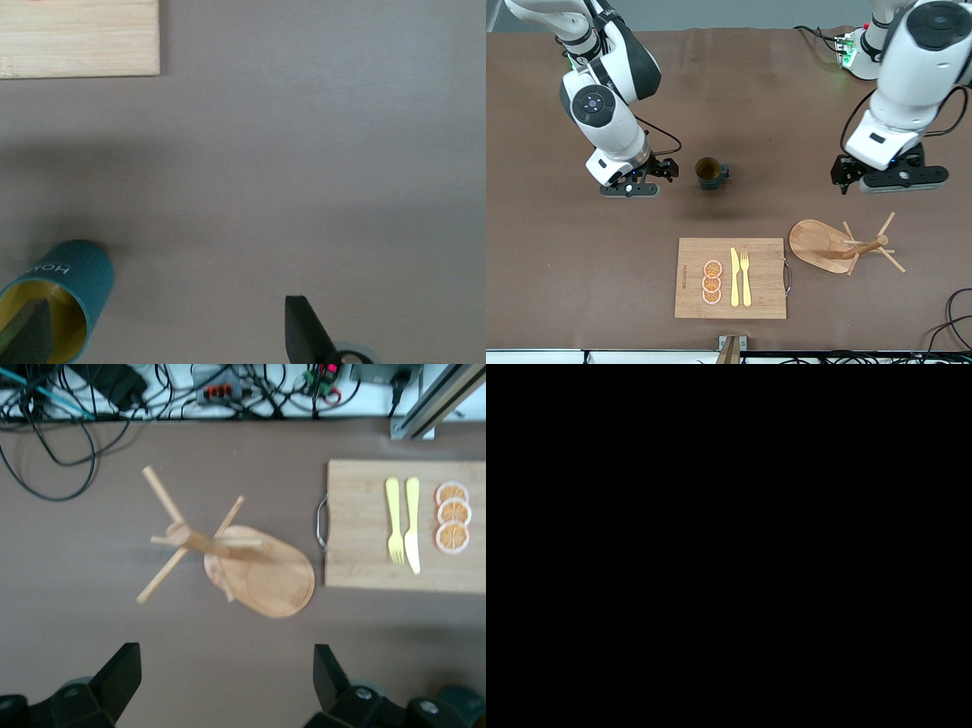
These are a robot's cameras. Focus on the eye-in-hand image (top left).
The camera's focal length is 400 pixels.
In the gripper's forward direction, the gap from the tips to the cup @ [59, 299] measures 214 millimeters.
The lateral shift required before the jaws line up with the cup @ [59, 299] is 119 millimeters to the left.
